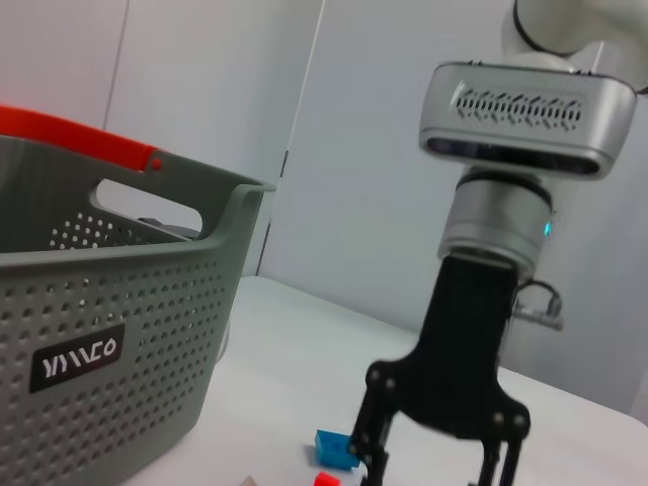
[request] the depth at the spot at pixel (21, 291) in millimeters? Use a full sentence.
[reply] In this image, the depth of the spot at pixel (21, 291) is roughly 260 mm.
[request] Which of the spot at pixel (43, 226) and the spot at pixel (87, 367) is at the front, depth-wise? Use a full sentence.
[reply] Out of the spot at pixel (43, 226) and the spot at pixel (87, 367), closest to the camera is the spot at pixel (87, 367).
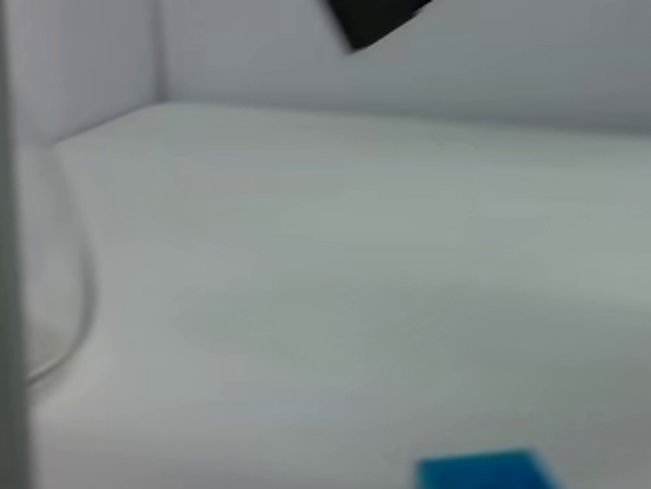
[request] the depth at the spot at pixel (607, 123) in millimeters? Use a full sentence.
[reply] In this image, the depth of the spot at pixel (607, 123) is roughly 754 mm.
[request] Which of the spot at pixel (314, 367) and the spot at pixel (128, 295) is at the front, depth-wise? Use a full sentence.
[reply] Out of the spot at pixel (314, 367) and the spot at pixel (128, 295), closest to the camera is the spot at pixel (314, 367).
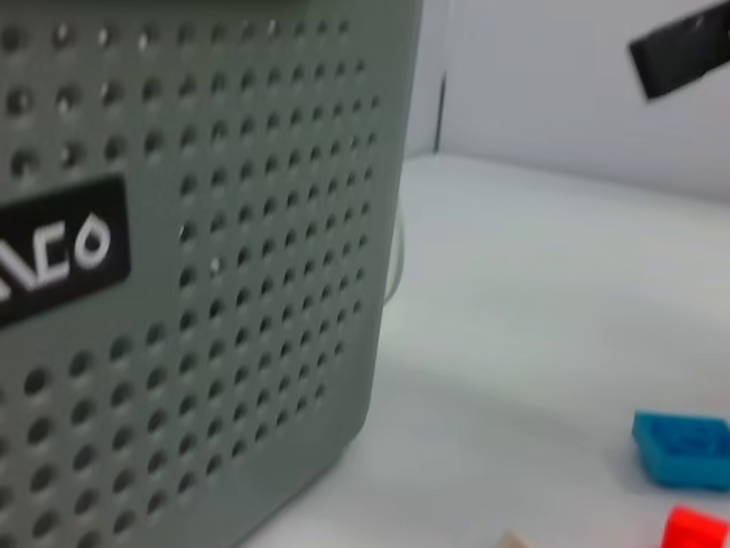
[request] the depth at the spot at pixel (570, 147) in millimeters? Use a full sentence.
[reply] In this image, the depth of the spot at pixel (570, 147) is roughly 799 mm.
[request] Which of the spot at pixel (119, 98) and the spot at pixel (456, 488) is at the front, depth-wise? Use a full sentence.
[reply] Out of the spot at pixel (119, 98) and the spot at pixel (456, 488), closest to the camera is the spot at pixel (119, 98).
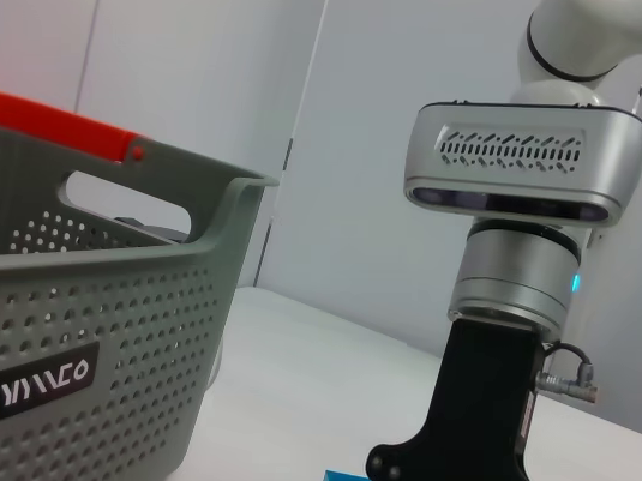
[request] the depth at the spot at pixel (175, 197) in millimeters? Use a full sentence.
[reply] In this image, the depth of the spot at pixel (175, 197) is roughly 496 mm.
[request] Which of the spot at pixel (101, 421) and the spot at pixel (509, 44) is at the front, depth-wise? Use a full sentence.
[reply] Out of the spot at pixel (101, 421) and the spot at pixel (509, 44), closest to the camera is the spot at pixel (101, 421).
